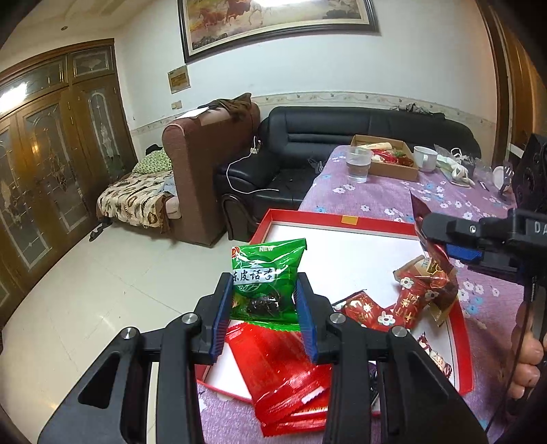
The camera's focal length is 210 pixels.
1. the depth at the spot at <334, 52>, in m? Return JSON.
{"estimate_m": 1.233}
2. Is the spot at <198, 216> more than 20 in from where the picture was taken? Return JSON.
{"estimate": true}
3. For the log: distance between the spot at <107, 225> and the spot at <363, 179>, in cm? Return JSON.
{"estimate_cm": 274.4}
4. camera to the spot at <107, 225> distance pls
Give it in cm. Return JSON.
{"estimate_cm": 211.7}
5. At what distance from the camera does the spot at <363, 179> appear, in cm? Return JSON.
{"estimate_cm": 46.5}
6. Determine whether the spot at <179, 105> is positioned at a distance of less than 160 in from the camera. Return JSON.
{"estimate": true}
